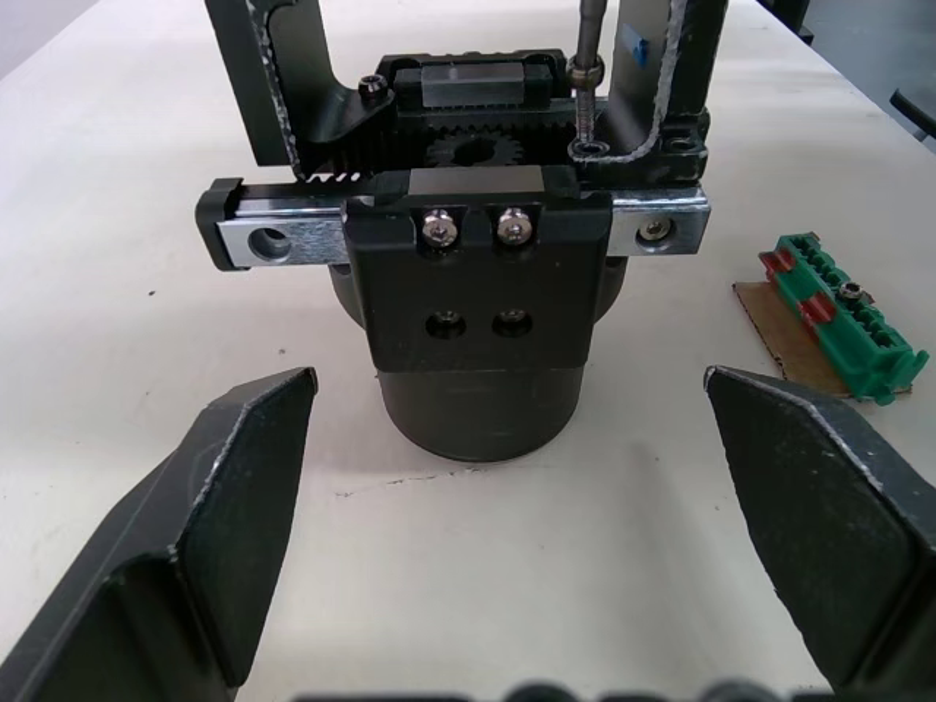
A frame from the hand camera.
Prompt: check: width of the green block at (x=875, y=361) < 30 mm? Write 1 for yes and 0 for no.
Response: 1

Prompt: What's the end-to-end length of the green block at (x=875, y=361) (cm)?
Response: End to end, the green block at (x=875, y=361) spans about 4.6 cm.

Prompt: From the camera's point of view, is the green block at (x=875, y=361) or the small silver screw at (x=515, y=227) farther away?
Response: Of the small silver screw at (x=515, y=227) and the green block at (x=875, y=361), the more distant from the viewpoint is the green block.

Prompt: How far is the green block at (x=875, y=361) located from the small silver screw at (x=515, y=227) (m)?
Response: Measured in 3D, the distance from the green block at (x=875, y=361) to the small silver screw at (x=515, y=227) is 0.097 m.

